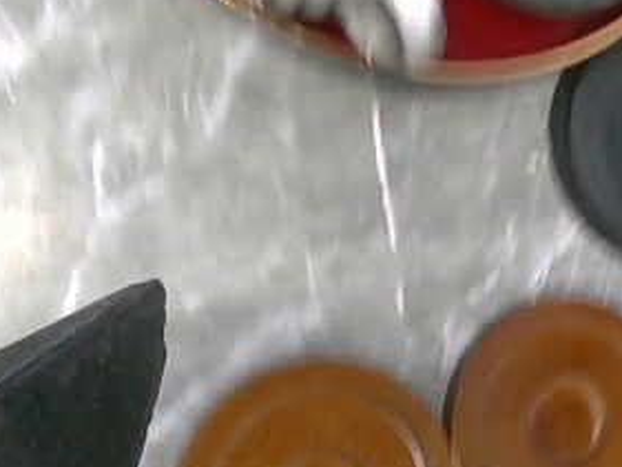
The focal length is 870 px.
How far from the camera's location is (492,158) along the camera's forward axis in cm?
36.7

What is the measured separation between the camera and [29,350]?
117 millimetres

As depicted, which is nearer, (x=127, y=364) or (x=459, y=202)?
(x=127, y=364)

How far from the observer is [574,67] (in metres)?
0.371

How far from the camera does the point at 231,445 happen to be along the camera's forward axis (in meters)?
0.325

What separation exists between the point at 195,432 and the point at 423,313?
0.101 meters

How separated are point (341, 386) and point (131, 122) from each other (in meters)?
0.127

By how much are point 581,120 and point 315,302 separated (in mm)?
138

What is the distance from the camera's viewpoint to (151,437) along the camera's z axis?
32.9cm

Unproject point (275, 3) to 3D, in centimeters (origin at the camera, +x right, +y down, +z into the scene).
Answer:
(-1.2, -8.2, 31.2)

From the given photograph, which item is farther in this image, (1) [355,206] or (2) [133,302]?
(1) [355,206]

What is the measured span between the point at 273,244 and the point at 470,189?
87mm

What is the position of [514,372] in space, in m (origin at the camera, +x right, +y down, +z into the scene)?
(0.085, 0.058, 0.354)

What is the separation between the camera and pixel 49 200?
1.073ft

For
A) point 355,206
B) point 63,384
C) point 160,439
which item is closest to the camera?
point 63,384

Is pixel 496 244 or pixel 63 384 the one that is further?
pixel 496 244

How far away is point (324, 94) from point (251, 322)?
3.74 inches

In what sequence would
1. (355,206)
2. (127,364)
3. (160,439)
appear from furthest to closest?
(355,206)
(160,439)
(127,364)

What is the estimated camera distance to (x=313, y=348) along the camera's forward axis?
345mm

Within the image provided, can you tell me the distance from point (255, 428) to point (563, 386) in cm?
13.2

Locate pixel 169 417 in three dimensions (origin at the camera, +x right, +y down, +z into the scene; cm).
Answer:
(-5.1, 6.7, 33.2)

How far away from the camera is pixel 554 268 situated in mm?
371

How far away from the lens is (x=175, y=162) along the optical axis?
338mm
